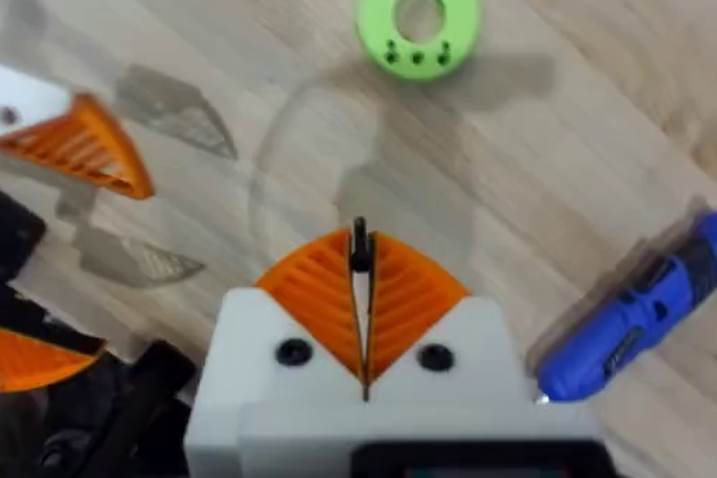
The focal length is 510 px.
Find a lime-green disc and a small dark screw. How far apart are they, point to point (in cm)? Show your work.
Lime-green disc: at (419, 62), depth ~ 38.3 cm
Small dark screw: at (294, 350), depth ~ 14.0 cm
Offset across the image ~ 16.5 cm
Depth offset = 38.3 - 14.0 = 24.3 cm
Total distance = sqrt(offset across the image**2 + depth offset**2) = sqrt(16.5**2 + 24.3**2) = 29.4 cm
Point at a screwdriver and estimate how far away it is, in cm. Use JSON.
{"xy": [634, 321], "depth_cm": 41.2}
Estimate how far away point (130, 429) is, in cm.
37.3
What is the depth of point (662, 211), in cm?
43.0
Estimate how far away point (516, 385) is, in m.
0.126
